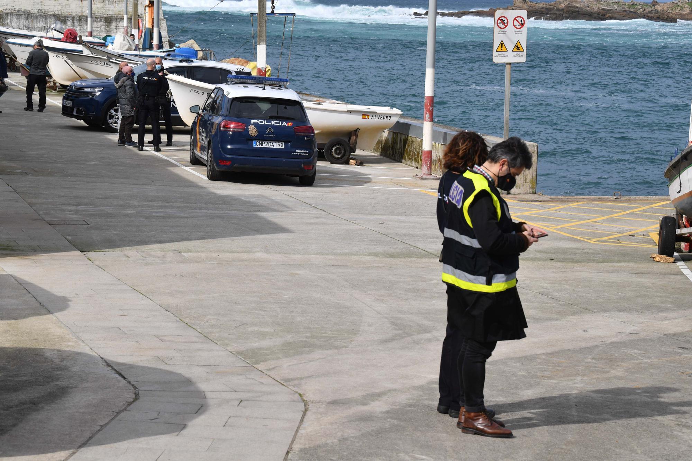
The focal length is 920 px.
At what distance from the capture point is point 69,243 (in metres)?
9.91

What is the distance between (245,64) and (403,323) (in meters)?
21.5

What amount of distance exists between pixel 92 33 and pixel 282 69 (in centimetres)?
1487

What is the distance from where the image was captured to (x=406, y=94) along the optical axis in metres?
57.5

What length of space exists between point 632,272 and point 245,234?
4.61m

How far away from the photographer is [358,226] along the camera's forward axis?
40.8 feet

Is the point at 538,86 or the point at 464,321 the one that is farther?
the point at 538,86

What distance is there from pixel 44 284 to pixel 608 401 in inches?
190

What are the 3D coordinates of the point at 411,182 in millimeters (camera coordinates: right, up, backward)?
(1263, 931, -17828)

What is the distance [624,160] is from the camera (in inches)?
1357

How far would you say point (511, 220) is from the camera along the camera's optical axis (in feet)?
16.6

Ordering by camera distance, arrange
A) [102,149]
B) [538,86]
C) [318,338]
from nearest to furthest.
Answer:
1. [318,338]
2. [102,149]
3. [538,86]

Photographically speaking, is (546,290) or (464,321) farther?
(546,290)

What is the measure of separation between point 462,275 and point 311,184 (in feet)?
36.9

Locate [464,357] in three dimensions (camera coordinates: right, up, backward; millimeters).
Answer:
(669, -715, -5195)

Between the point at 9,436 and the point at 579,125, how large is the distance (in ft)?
138

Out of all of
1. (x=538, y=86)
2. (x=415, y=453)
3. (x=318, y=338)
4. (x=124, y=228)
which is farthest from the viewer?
(x=538, y=86)

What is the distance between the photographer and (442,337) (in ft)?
24.1

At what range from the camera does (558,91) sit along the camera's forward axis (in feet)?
197

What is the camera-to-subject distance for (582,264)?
10.9 meters

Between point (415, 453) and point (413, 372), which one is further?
point (413, 372)

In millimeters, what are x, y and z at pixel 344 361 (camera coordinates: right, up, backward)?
(-13, -924, -6504)

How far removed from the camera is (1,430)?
15.5ft
